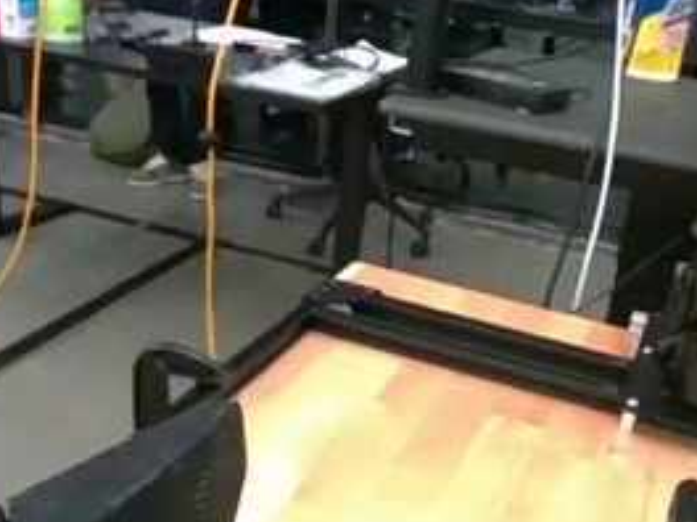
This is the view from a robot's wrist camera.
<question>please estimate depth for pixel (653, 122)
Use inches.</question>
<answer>~46.3 inches</answer>
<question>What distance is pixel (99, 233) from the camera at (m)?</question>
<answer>~3.314 meters</answer>
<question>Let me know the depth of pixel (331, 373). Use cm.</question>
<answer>~76.4 centimeters</answer>
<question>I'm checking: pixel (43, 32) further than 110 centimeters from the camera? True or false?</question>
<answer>true</answer>
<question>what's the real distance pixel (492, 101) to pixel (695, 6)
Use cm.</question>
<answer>~49.5 centimeters</answer>
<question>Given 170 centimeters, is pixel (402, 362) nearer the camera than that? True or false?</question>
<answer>true</answer>
